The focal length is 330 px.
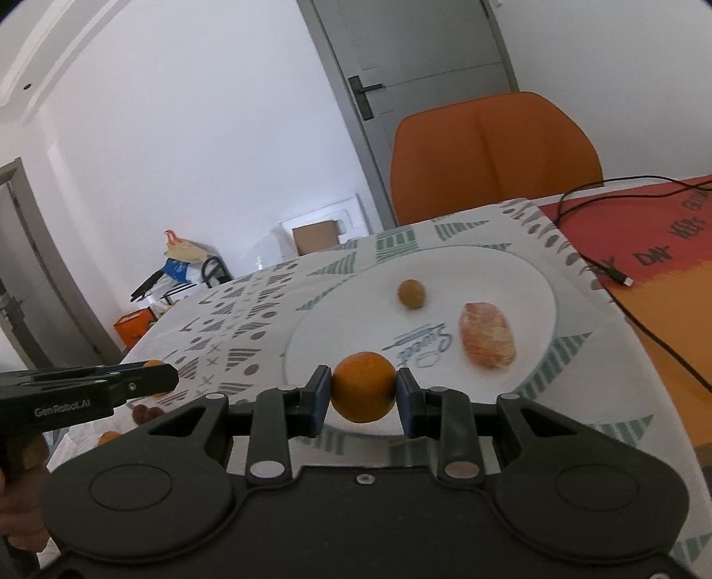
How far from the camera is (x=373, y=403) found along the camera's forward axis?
12.8 cm

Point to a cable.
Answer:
(617, 276)

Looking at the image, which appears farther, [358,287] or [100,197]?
[100,197]

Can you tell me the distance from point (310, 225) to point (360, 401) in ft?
5.560

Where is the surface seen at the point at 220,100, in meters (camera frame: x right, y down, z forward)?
(-0.789, -1.055, 1.454)

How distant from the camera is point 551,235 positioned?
310mm

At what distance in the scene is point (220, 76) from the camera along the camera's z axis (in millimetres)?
1381

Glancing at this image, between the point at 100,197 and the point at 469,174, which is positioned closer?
the point at 469,174

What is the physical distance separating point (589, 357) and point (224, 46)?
6.467 feet

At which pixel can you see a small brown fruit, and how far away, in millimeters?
[411, 293], 299 millimeters

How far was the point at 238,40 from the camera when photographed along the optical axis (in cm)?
127.0

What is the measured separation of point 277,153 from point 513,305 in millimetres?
1661

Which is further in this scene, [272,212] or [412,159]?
[272,212]

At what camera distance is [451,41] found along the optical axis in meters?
1.218

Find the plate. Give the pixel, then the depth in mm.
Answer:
(338,307), 310 mm

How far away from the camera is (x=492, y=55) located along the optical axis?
1.229 m

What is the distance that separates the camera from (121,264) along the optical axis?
6.707ft

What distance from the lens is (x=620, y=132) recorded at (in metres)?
0.684

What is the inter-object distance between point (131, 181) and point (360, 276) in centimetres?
220.0

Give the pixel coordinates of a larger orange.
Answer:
(364, 387)

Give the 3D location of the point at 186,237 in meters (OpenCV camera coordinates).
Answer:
(-1.148, -0.374, 1.895)
